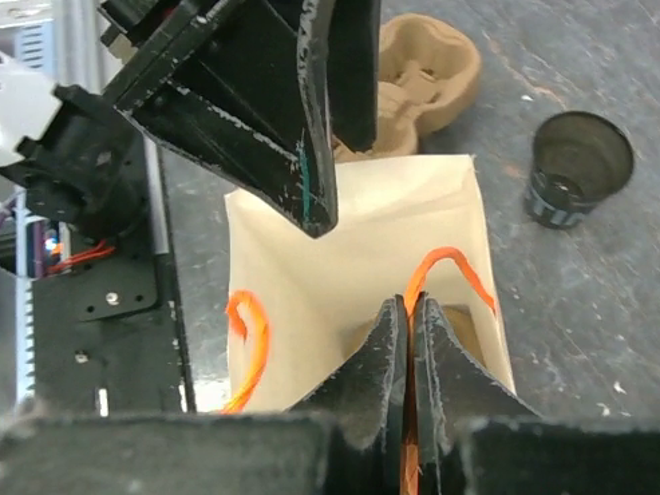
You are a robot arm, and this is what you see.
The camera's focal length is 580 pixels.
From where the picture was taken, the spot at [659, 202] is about 54.1 centimeters away.
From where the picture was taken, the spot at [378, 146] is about 54.1 centimeters away.
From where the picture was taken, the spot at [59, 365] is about 51.1 centimeters away.
